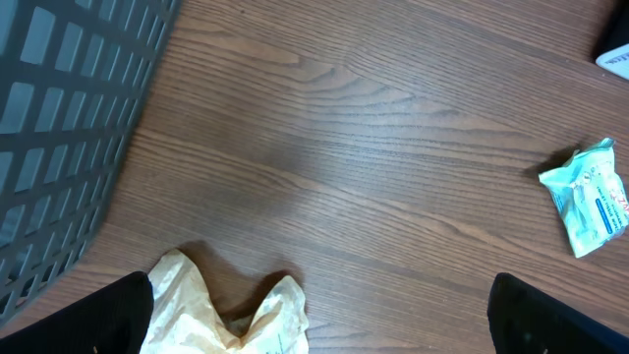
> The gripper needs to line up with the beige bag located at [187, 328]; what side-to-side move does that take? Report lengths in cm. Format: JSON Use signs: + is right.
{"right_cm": -12.7}
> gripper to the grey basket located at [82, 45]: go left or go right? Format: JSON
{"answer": "left"}
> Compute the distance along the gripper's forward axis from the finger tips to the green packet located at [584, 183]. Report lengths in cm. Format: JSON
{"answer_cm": 23.8}
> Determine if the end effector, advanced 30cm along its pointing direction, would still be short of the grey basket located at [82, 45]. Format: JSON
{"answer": false}
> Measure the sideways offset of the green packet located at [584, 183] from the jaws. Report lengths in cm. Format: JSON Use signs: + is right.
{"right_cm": 29.3}
